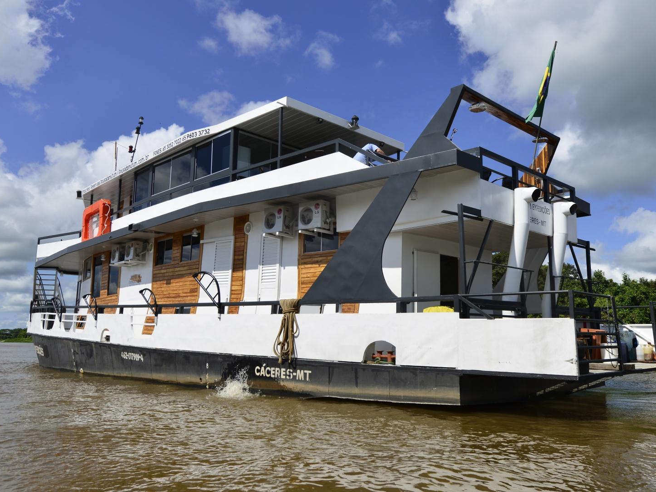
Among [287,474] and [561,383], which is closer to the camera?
[287,474]

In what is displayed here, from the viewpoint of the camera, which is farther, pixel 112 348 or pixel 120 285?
pixel 120 285

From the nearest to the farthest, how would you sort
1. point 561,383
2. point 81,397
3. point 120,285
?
point 561,383 → point 81,397 → point 120,285

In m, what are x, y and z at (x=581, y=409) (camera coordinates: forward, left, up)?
(7.19, -3.42, -2.21)

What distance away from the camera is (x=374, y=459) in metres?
4.60

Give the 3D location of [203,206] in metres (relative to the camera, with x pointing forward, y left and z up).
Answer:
(10.28, 2.31, 0.74)

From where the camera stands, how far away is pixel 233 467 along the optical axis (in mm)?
4454

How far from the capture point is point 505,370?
19.2ft

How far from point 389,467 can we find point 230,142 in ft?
28.1

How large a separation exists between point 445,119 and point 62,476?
237 inches

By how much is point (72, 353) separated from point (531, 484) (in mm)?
11745

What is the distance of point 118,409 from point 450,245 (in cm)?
578

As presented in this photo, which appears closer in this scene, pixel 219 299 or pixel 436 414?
pixel 436 414

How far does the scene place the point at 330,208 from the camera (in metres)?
9.36

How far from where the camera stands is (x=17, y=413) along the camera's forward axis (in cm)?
742

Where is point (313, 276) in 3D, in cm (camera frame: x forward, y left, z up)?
(936, 24, -53)

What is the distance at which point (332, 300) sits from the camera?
7610 millimetres

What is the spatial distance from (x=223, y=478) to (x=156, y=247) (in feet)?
30.9

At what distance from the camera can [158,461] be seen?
466 centimetres

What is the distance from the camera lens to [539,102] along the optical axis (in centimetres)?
863

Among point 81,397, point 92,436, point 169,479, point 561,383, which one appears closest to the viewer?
point 169,479

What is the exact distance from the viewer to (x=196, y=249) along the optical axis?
1174 cm

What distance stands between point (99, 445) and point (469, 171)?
561 cm
